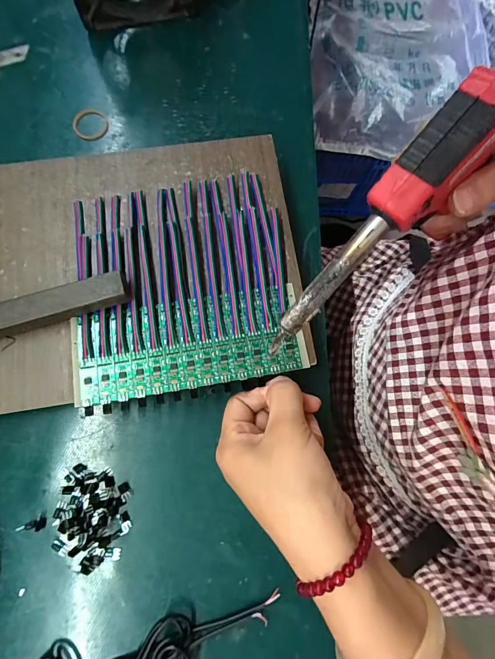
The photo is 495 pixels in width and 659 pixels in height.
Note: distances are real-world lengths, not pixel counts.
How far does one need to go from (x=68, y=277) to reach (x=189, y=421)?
0.14m

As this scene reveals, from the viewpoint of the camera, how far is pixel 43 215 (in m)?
0.27

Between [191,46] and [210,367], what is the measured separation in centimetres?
33.7

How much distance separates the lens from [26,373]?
24.7 centimetres

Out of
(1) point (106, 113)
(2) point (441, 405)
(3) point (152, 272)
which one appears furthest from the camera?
(1) point (106, 113)

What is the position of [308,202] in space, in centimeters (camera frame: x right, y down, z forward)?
(5.6, -11.7, 31.9)

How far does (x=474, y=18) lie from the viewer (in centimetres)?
80.4

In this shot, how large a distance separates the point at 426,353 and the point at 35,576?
32.4 centimetres

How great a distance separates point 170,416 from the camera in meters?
0.27

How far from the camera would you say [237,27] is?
14.06 inches

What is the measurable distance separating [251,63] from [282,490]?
0.40 meters

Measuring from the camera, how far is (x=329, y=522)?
17.4 centimetres

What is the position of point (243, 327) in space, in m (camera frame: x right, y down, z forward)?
(-0.003, -0.001, 0.255)

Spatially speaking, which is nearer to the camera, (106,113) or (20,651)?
(20,651)

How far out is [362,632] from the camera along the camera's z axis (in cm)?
16.5

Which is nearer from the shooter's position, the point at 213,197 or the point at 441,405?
the point at 441,405

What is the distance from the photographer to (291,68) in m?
0.36

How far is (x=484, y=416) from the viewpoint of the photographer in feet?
0.63

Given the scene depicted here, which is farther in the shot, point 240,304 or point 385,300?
point 385,300

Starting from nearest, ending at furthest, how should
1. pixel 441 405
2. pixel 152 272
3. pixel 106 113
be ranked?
pixel 441 405 < pixel 152 272 < pixel 106 113

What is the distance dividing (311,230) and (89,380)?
0.22m

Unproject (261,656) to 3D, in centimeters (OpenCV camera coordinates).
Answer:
(0.9, 22.0, 23.2)

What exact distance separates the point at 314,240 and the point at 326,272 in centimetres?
11.4
